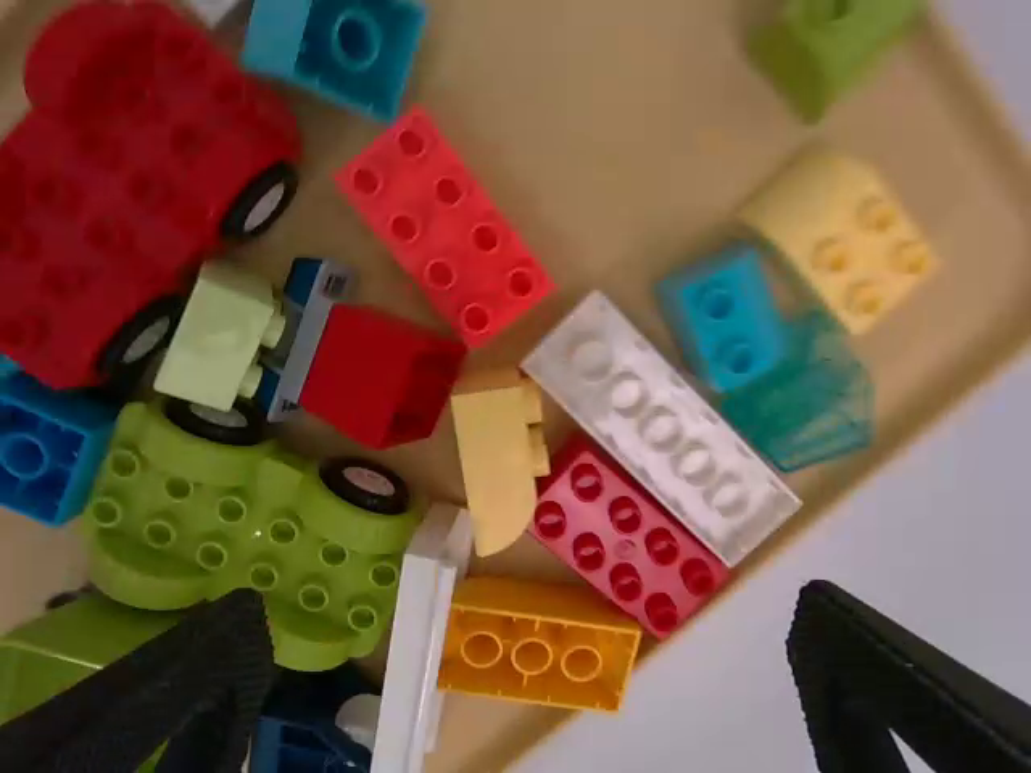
- I'd like to know the width of the pale yellow block near column 840, row 234.
[a] 4 centimeters
[b] 1 centimeter
[c] 2 centimeters
- a
- What is the true length of the pale yellow block near column 840, row 234, not its size in pixels?
[a] 5 centimeters
[b] 8 centimeters
- a
- How much distance separates the camera from the crimson brick near column 624, row 538?
[a] 43 centimeters
[b] 20 centimeters
- b
